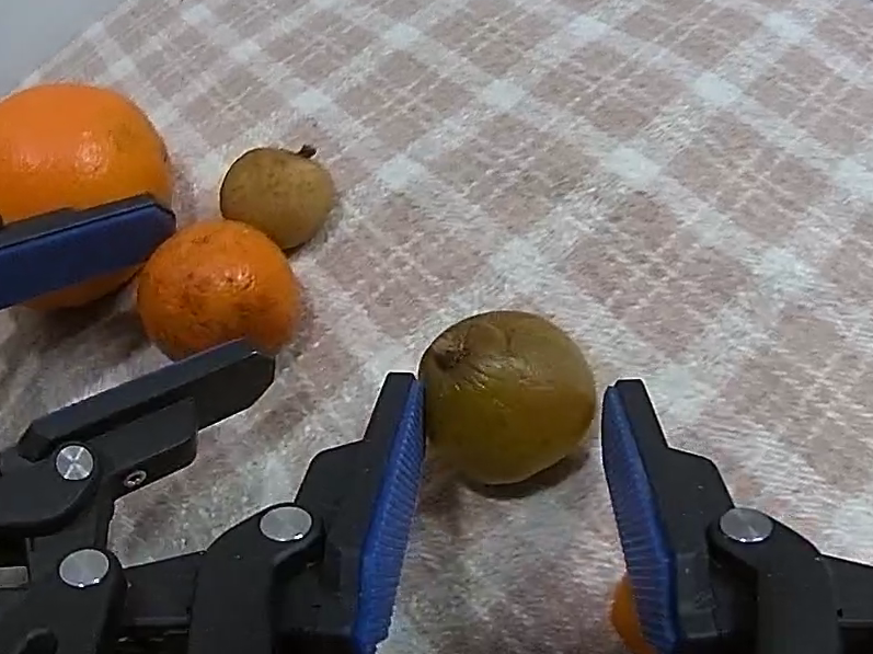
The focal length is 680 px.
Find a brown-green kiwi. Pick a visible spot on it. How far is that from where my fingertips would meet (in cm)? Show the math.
Where the fingertips would meet: pixel (511, 412), depth ≈ 12.9 cm
Brown-green kiwi: pixel (507, 393), depth ≈ 11.2 cm
Forward = object depth - fingertip depth = 11.2 - 12.9 = -1.7 cm
Right of the fingertips ≈ -0.1 cm
Down from the fingertips ≈ -0.8 cm
Distance = sqrt(forward^2 + right^2 + down^2) = sqrt((-1.7)^2 + (-0.1)^2 + (-0.8)^2) = 1.9 cm
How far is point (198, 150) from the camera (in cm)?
20.4
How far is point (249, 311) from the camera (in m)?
0.138
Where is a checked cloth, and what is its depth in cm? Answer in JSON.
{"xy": [722, 104], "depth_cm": 18.0}
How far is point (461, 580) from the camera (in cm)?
11.9
